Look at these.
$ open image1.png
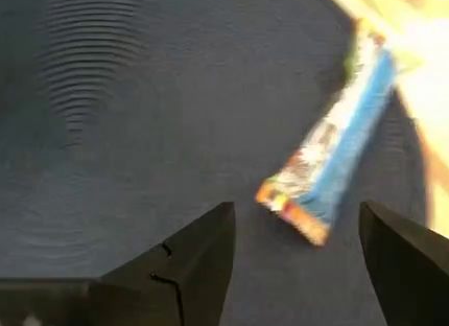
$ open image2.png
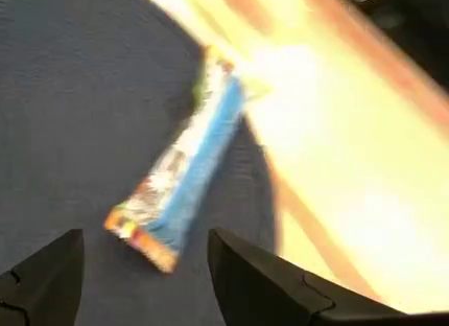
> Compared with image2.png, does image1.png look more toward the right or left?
left
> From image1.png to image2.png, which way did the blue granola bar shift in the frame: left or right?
left
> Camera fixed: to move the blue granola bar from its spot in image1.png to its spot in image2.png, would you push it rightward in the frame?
no
